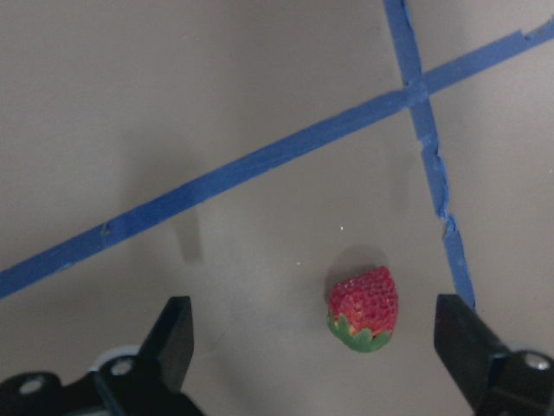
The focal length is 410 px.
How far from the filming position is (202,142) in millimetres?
153

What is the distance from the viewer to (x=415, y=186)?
0.599 ft

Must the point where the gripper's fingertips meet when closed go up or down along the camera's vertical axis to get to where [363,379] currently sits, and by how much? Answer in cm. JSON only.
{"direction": "down", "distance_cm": 5.1}

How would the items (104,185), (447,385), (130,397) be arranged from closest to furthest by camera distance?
(130,397) → (104,185) → (447,385)

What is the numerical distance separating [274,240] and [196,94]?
67 mm

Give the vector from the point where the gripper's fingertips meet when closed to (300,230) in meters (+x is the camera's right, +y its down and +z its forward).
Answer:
(-0.004, -0.028, 0.016)

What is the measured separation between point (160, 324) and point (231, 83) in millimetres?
87

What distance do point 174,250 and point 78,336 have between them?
53mm

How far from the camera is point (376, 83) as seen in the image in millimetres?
163

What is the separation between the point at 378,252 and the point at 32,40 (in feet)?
0.517

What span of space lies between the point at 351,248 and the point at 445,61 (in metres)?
0.089

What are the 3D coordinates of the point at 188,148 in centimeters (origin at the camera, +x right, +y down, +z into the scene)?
(-3.6, -2.2, 15.3)

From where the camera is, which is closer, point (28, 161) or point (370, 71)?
point (28, 161)

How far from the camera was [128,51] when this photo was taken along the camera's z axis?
0.138m

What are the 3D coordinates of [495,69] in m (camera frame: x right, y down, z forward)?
(0.092, -0.059, 0.175)

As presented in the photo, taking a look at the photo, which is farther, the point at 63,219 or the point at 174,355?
the point at 63,219

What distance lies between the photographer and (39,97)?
13.6 centimetres

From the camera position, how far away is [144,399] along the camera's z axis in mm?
83

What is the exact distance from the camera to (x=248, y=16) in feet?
0.473

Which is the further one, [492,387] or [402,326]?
[402,326]

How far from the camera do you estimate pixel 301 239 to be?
17.7cm

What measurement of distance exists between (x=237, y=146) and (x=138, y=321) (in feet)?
0.278

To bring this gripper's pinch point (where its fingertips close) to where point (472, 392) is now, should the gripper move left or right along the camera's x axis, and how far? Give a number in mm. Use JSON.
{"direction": "right", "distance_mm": 42}

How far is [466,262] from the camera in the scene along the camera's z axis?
0.668ft

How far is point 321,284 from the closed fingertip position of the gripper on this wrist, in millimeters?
28

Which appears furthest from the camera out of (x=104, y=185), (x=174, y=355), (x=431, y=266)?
(x=431, y=266)

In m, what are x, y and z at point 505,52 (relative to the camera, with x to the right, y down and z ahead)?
(0.095, -0.066, 0.173)
